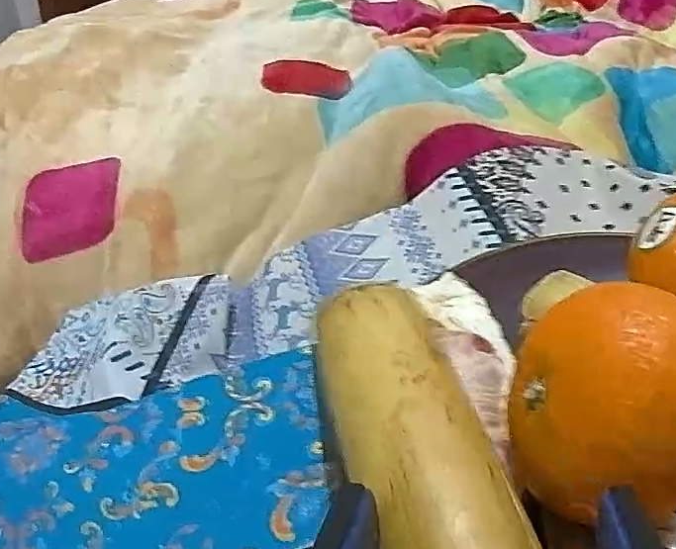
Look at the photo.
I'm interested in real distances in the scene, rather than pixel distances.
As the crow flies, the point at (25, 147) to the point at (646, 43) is 60.9 centimeters.
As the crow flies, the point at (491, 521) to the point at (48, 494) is 17.7 centimeters.
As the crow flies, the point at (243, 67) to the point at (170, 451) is 42.4 centimeters.
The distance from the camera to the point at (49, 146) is 48.8 centimeters.
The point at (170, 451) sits 21.3 centimeters from the camera.
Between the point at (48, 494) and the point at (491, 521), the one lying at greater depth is the point at (48, 494).
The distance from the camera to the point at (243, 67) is 54.9 centimeters.
